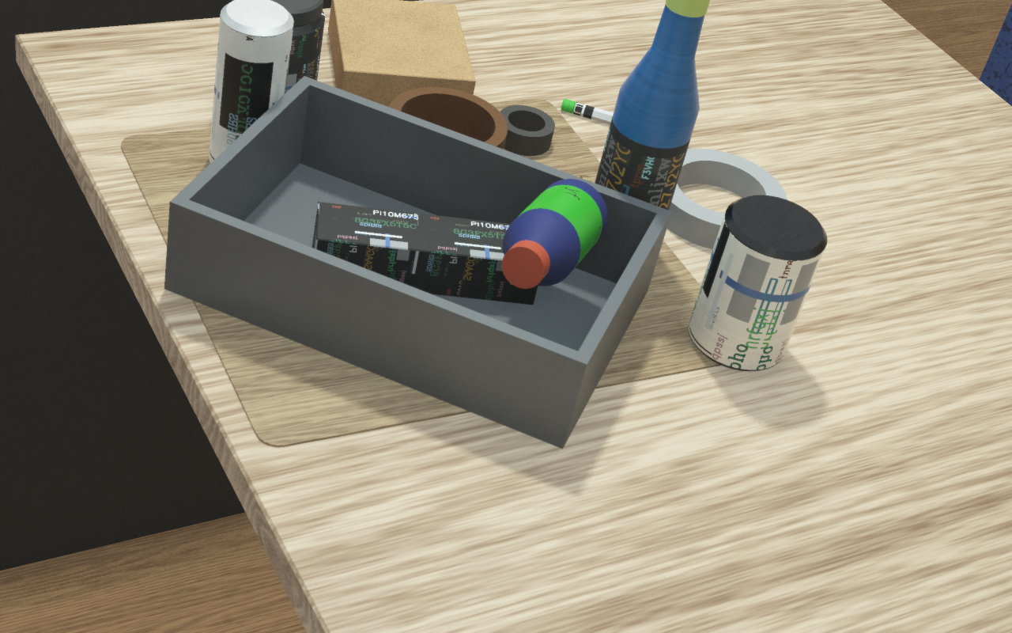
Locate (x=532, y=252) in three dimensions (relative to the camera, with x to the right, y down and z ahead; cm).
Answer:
(1.8, -4.2, 105.6)

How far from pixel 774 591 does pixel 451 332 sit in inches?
10.34

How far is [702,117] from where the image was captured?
142.7cm

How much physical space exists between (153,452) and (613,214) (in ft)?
3.172

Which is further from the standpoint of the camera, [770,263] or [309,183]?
[309,183]

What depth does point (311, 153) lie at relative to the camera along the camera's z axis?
123.7 cm

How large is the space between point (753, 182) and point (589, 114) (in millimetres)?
161

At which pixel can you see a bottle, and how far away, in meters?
(656,111), 1.131 meters

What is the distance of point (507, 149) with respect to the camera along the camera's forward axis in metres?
1.321

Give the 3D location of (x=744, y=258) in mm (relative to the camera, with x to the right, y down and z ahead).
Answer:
(164, -40, 1093)

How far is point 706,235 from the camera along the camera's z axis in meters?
1.261

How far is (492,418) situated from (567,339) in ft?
0.352

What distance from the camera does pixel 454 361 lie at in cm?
104.4

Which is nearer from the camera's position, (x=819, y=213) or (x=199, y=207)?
(x=199, y=207)

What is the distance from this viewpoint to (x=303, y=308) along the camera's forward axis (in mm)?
1067

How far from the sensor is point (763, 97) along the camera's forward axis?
4.844 feet

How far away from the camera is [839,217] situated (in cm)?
134.0

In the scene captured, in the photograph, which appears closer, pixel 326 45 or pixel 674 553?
pixel 674 553
